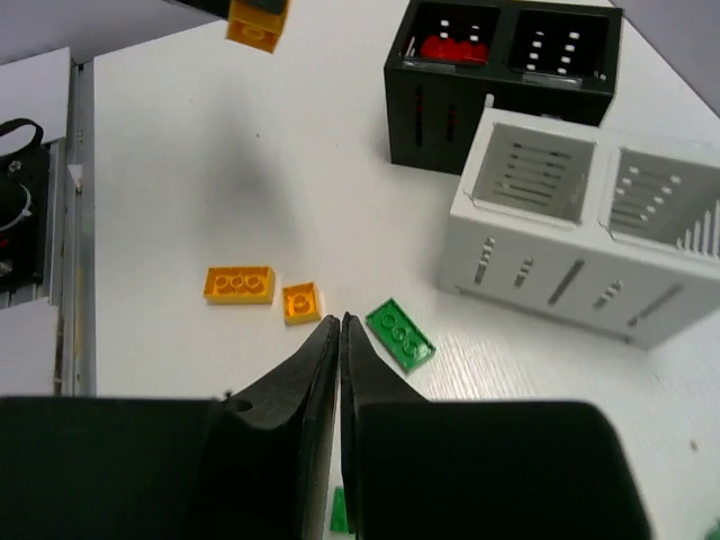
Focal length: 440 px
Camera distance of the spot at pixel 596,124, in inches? 14.4
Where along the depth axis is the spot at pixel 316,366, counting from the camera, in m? 0.100
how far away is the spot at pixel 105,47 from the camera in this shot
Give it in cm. 67.4
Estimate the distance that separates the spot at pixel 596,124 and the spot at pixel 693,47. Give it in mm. 241
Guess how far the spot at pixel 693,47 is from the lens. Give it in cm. 48.3
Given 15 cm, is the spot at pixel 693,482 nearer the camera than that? nope
